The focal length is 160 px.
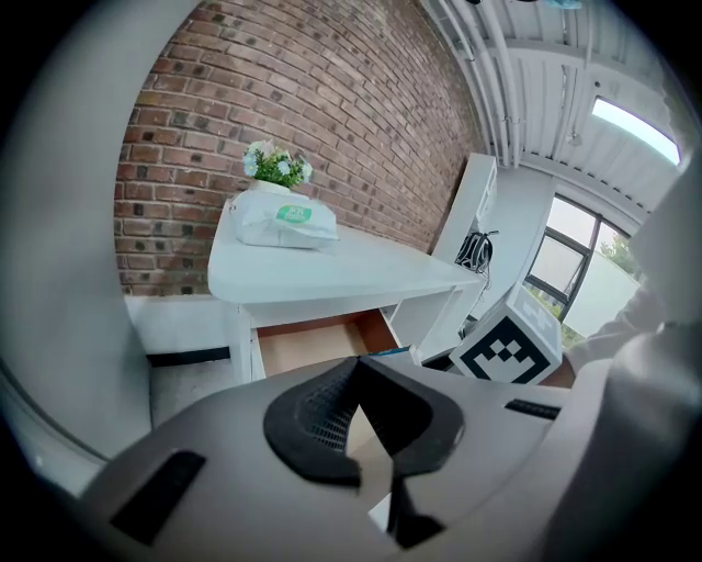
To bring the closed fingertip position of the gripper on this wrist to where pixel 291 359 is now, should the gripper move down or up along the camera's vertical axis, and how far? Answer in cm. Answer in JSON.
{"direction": "down", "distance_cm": 10.2}

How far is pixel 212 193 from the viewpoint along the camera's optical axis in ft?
1.370

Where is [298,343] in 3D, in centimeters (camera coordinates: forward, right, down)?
(32.6, -11.4, 13.4)

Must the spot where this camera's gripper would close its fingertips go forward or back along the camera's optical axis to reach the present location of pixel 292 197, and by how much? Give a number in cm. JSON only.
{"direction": "forward", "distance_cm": 6.3}

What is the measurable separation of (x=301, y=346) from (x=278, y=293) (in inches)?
10.44

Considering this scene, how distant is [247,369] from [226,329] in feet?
1.966

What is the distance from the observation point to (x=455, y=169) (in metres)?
1.288

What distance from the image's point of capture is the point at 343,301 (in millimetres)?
235

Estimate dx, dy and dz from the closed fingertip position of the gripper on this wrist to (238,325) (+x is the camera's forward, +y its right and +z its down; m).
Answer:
(0.048, -0.134, -0.002)

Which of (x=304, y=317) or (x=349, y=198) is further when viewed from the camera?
(x=349, y=198)

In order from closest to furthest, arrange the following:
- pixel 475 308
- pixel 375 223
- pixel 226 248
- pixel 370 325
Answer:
pixel 226 248, pixel 370 325, pixel 375 223, pixel 475 308

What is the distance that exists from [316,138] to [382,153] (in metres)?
0.387

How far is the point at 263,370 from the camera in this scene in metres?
0.177

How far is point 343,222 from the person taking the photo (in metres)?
0.834

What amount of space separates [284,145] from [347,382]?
72.3cm

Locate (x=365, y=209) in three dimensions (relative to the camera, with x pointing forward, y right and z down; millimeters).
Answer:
(883, 71, -394)

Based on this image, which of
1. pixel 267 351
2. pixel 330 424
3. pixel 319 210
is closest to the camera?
pixel 330 424

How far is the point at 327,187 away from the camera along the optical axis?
2.229ft

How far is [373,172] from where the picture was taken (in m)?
0.787

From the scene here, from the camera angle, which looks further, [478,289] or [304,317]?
[478,289]

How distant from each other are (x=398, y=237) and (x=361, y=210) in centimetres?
46.6

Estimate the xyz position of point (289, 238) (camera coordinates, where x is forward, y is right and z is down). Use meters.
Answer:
(0.164, -0.067, -0.043)

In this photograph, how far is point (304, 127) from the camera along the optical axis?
48.4 cm

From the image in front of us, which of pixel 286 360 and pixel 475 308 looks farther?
pixel 475 308

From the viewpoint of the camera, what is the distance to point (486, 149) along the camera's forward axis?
1598 millimetres

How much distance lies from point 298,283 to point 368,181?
863 mm

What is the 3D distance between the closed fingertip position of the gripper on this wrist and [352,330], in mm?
333
